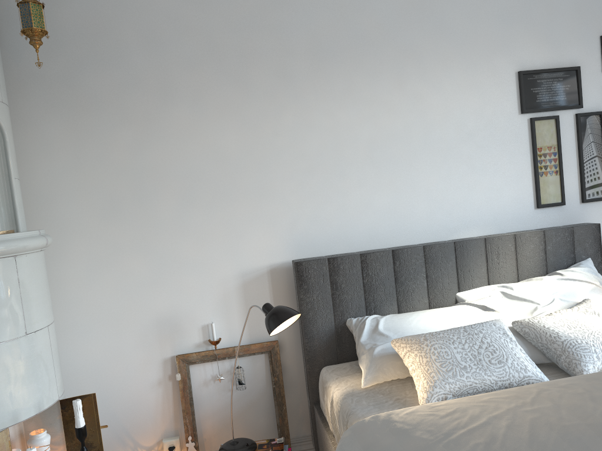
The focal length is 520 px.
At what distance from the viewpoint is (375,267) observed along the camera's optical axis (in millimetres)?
2638

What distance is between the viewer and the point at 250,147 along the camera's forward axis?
2.68m

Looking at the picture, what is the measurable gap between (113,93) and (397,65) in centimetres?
146

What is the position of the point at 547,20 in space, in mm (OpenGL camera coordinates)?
(1358, 1187, -2877)

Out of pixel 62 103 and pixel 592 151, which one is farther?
pixel 592 151

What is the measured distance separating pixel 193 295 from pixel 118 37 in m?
1.33

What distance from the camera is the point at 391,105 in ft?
9.10

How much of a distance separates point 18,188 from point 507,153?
2439 mm

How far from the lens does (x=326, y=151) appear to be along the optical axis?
2.74 meters

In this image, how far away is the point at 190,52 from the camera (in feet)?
8.56

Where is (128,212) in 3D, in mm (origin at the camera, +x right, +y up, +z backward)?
(-863, 114, -2607)

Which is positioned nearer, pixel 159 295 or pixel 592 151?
pixel 159 295

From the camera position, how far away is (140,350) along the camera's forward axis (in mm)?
2654

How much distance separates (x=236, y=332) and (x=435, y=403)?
1.18 meters

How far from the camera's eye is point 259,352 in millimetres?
2716

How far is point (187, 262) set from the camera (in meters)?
2.66

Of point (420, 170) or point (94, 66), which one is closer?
point (94, 66)

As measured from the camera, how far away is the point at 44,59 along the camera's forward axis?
2.51m

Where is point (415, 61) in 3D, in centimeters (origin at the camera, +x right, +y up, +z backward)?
(61, 92, -278)

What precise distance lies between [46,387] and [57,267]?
2.23 feet

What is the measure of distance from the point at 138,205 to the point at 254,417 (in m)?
1.26
